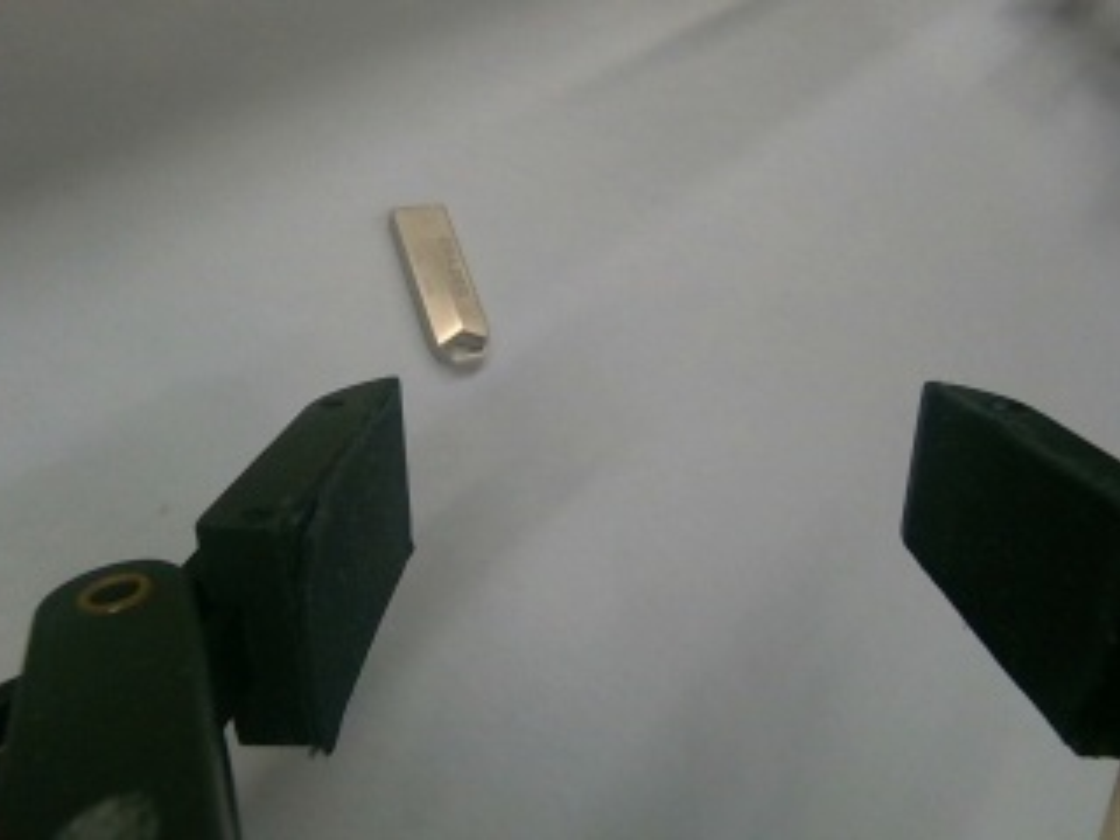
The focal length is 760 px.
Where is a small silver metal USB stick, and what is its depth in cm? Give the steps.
Location: (442, 285)
Endpoints: (415, 294), (472, 275)
Size in the image = sqrt((472 - 415)^2 + (294 - 275)^2) = 60 px
Real size ≈ 1.3 cm
Distance = focal length * real size / size in the image = 760 * 1.3 / 60 = 16.5 cm
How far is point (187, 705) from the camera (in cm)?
5.2
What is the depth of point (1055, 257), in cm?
25.9
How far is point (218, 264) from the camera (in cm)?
15.1
